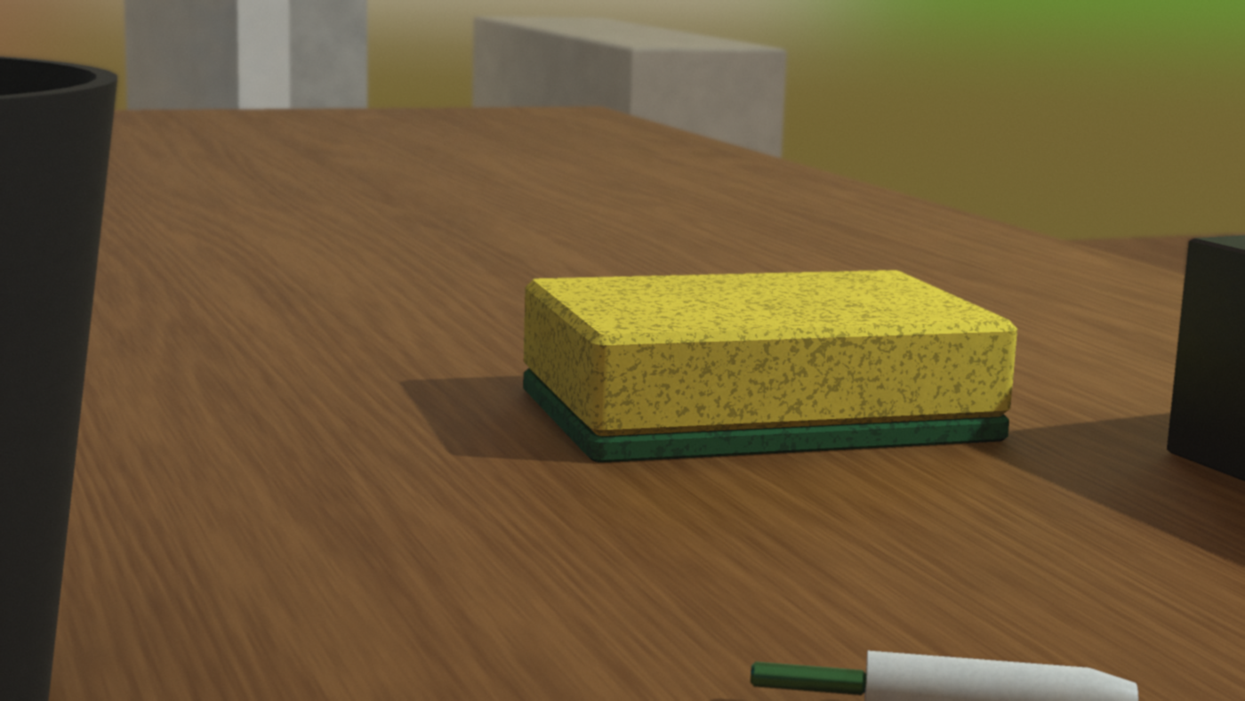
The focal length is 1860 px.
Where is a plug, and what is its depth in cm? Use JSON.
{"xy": [947, 680], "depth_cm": 28.4}
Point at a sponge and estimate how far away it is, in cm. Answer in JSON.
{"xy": [764, 364], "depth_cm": 42.4}
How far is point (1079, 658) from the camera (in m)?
0.32
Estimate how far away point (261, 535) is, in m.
0.36
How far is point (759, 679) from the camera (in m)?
0.29
